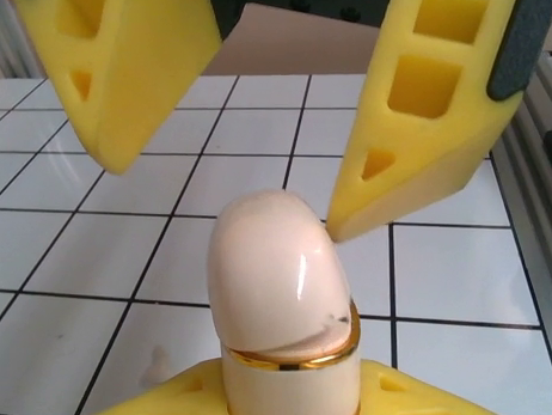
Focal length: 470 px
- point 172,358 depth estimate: 326 mm
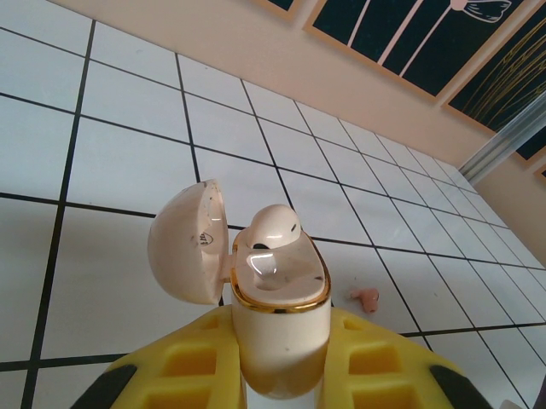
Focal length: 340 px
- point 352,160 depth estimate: 514 mm
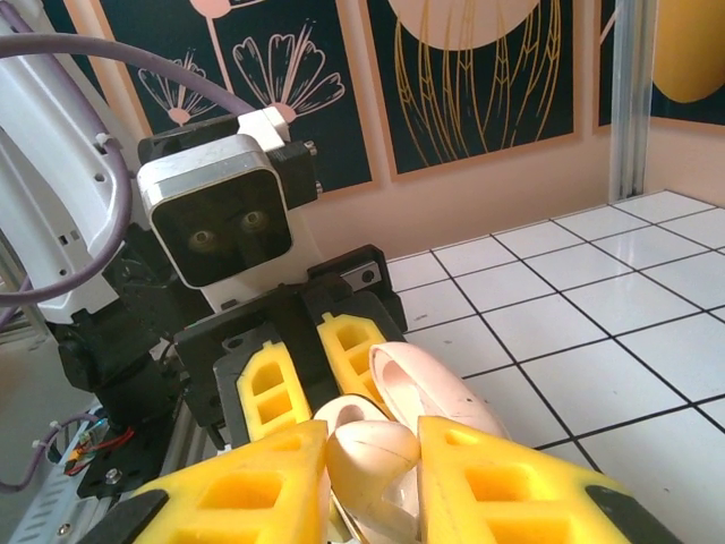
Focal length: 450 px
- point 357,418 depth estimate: 128 mm
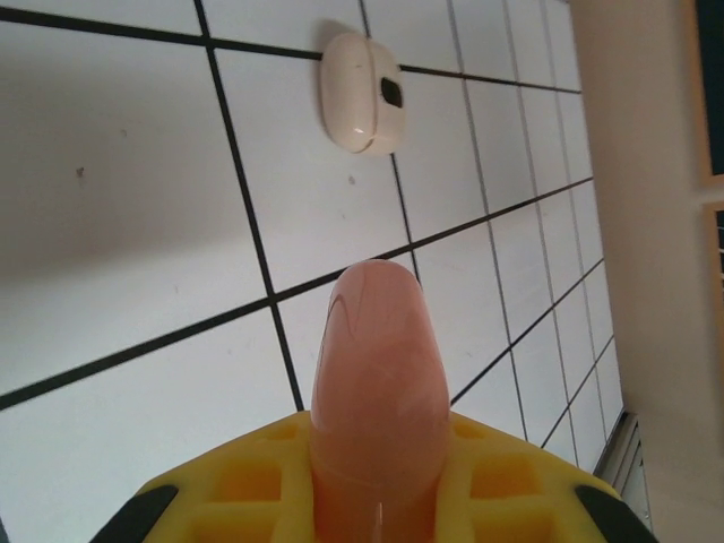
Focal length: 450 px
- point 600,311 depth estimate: 527 mm
